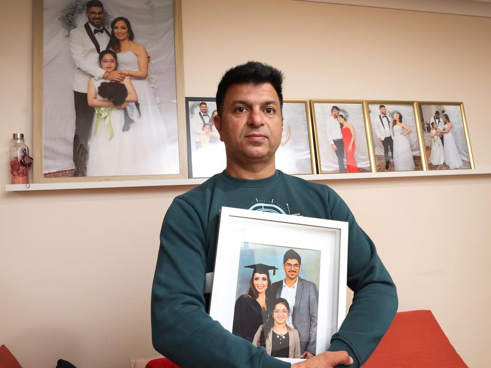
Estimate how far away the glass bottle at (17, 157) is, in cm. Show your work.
Edge pixels: (18, 132), (19, 184)
True span: about 27.4 cm
Span in pixels = sqrt((19 - 18)^2 + (184 - 132)^2) = 52 px
Focal length: about 400 px
Depth = focal length * true span / span in pixels = 400 * 27.4 / 52 = 210.8 cm
